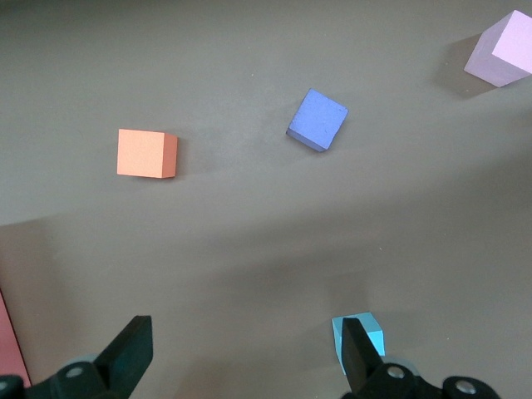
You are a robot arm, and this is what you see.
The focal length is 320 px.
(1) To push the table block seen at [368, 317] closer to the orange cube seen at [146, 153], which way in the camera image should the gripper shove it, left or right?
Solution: left
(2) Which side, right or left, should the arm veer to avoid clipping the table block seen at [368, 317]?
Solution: left
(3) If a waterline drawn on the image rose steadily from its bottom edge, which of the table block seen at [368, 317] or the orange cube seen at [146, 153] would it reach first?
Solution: the table block
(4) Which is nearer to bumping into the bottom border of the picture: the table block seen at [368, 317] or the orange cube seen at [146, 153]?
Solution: the table block
